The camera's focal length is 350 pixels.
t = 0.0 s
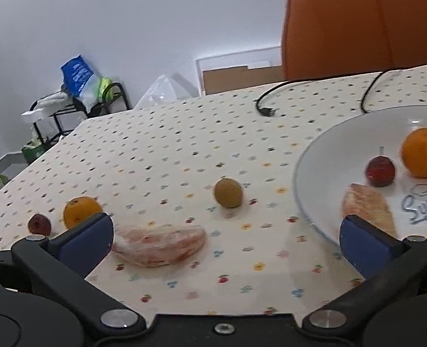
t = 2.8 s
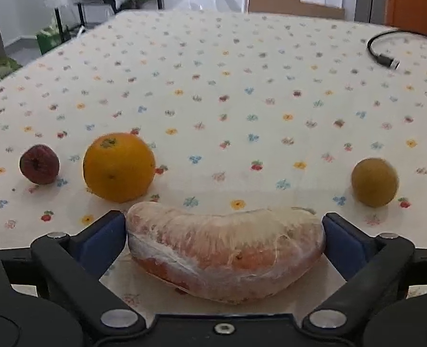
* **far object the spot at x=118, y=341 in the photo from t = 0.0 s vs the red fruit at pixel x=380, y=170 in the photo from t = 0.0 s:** red fruit at pixel x=380, y=170 in the photo from t = 0.0 s
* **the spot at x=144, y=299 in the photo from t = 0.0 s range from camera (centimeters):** 24
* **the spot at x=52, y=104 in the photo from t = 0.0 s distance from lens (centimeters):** 194
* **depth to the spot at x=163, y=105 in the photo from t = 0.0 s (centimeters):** 60
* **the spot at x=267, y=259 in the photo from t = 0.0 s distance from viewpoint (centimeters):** 24
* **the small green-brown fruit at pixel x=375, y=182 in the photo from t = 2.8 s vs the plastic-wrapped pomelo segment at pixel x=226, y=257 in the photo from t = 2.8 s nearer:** plastic-wrapped pomelo segment
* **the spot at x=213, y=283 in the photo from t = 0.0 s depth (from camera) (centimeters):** 24
